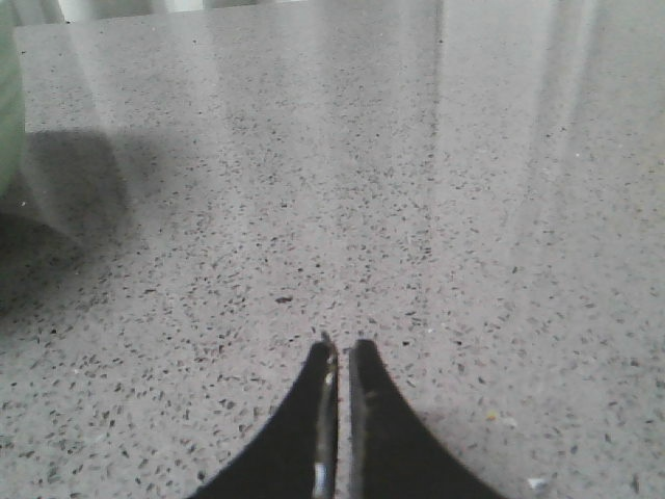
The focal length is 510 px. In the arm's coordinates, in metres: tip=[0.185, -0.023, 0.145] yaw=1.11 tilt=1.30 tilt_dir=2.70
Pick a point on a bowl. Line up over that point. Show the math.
Bowl: at (7, 115)
Spot straight below the gripper: (352, 460)
Offset right in the picture ~ -0.124 m
Offset up in the picture ~ 0.117 m
Picture right, in the arm's axes = (cos(yaw), sin(yaw)) = (cos(1.11), sin(1.11)) = (0.445, 0.896)
Picture up, in the arm's axes = (-sin(yaw), cos(yaw)) = (-0.896, 0.445)
Move = offset right * picture right + offset up * picture up = -0.124 * (0.445, 0.896) + 0.117 * (-0.896, 0.445) = (-0.160, -0.059) m
Goal = tip + move = (0.185, -0.023) + (-0.160, -0.059) = (0.025, -0.082) m
Length of the move = sqrt((-0.160)**2 + (-0.059)**2) = 0.171 m
Already lined up (within 0.02 m)? 0.171 >= 0.02, so no
